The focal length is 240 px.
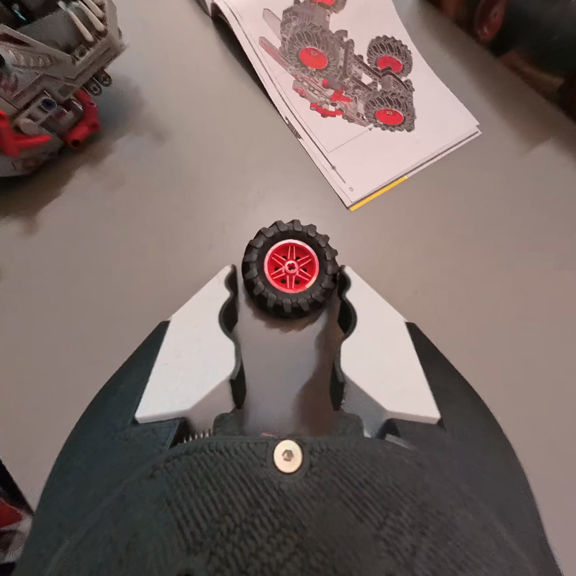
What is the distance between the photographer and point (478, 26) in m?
0.195

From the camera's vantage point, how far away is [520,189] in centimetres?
17.9

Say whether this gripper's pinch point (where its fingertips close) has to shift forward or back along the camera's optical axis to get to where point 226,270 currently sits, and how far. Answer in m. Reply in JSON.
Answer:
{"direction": "back", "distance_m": 0.031}

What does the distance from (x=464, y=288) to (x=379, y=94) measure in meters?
0.158

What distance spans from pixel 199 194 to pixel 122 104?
8.8cm

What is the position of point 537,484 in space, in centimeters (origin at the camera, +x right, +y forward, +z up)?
(14.6, 14.2, -11.5)

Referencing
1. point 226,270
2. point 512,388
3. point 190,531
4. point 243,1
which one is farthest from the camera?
point 243,1

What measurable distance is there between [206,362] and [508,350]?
186 mm

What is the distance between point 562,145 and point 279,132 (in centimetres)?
22.0

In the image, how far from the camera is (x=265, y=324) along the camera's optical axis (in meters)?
0.149

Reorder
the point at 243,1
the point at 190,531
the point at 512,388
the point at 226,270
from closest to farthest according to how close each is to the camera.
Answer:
1. the point at 190,531
2. the point at 226,270
3. the point at 512,388
4. the point at 243,1

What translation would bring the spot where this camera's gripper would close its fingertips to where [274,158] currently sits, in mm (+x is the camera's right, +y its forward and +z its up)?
(-9, 18, 77)

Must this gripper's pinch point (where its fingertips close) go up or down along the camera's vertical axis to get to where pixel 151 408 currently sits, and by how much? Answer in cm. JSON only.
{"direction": "down", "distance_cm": 4.5}

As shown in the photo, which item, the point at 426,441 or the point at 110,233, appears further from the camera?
the point at 110,233

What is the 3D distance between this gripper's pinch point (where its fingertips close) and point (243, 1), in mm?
194

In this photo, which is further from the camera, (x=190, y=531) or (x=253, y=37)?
(x=253, y=37)

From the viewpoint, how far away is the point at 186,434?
0.062 meters

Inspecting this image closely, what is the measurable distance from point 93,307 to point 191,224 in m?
0.076

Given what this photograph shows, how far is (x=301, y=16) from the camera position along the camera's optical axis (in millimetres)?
179

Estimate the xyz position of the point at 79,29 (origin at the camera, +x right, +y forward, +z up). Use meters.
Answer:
(-0.106, 0.123, 0.132)

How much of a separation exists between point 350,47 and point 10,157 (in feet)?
0.778

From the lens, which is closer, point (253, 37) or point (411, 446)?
point (411, 446)

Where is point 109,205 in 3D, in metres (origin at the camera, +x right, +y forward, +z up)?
(-0.115, 0.156, 0.053)

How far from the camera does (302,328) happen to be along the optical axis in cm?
15.0

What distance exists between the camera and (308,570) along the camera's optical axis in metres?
0.037

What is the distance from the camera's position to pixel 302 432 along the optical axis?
139 millimetres

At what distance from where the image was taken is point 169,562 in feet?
0.123
